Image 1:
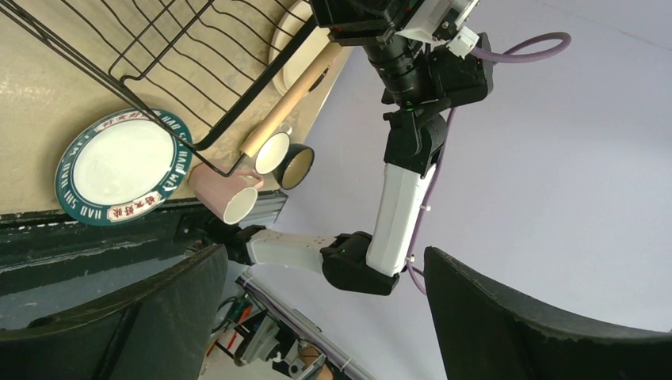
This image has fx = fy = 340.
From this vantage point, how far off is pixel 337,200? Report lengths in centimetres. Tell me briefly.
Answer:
Close to 97.7 centimeters.
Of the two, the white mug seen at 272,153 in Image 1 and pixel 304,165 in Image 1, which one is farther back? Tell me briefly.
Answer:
Pixel 304,165 in Image 1 is deeper.
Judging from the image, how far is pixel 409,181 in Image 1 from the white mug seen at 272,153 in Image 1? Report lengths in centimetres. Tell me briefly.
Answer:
Around 38.6 centimeters, point to point.
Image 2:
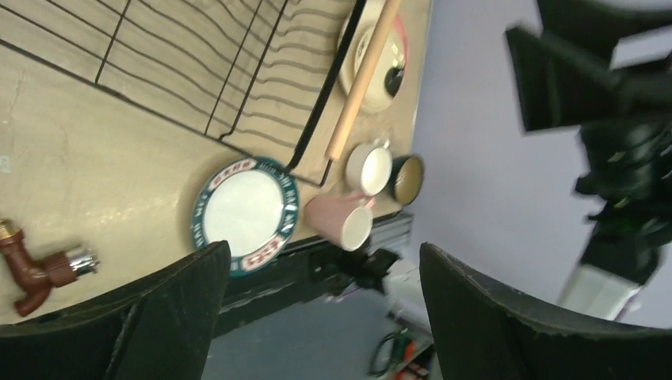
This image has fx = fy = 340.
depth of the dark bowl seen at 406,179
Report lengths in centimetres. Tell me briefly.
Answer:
About 80.0 centimeters.
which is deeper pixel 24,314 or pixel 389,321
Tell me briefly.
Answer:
Pixel 389,321 sits farther back.
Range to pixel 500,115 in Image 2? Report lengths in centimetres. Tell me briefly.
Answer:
79.3 centimeters.
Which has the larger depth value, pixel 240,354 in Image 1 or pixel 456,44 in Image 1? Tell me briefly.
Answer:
pixel 240,354 in Image 1
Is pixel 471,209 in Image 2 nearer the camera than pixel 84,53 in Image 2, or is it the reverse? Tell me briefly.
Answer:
It looks like pixel 84,53 in Image 2 is nearer.
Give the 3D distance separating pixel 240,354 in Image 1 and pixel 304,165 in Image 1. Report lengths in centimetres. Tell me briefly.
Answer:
I'd say 107.5 centimeters.
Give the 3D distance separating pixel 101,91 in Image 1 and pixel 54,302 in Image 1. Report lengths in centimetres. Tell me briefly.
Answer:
I get 35.6 centimeters.
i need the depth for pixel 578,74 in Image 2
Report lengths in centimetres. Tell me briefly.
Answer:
Maybe 23.8 centimeters.
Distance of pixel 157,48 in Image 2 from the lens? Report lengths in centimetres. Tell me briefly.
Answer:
About 40.9 centimeters.
